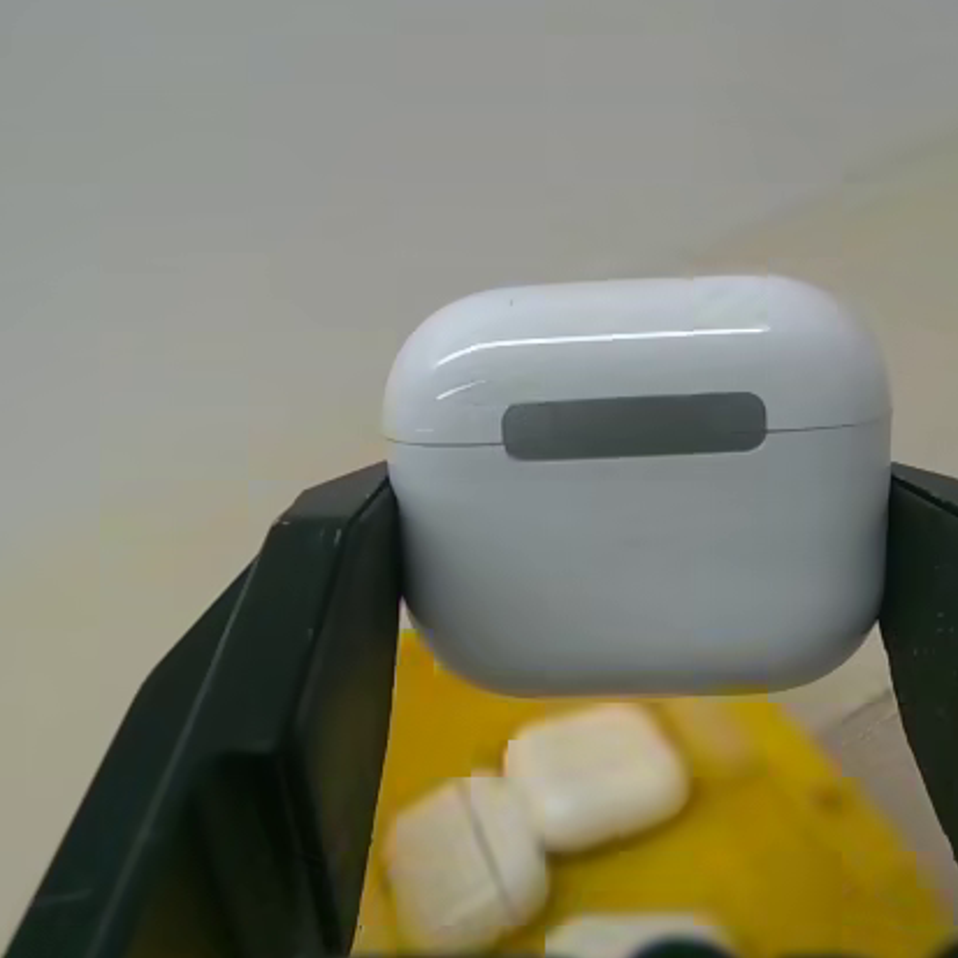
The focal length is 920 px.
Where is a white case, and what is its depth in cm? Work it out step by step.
Pixel: (636, 481)
Opposite edges: (397, 493), (888, 479)
Size in the image = √((888 − 397)² + (493 − 479)²) = 491 px
Physical size ≈ 4.7 cm
Distance = focal length × physical size / size in the image = 920 × 4.7 / 491 = 8.8 cm
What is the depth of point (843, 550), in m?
0.086
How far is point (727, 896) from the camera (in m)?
0.226
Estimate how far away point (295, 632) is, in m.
0.066
